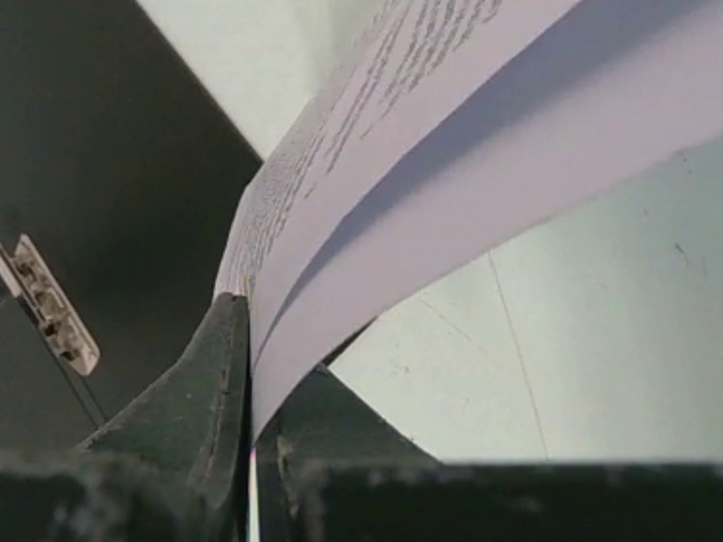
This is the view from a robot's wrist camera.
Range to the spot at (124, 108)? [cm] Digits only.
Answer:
42.6
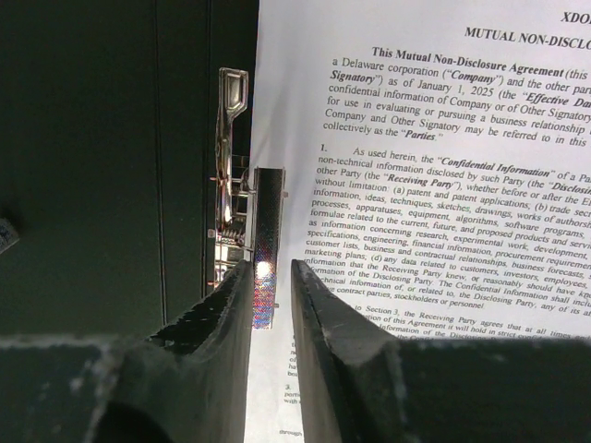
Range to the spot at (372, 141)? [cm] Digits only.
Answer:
14.9
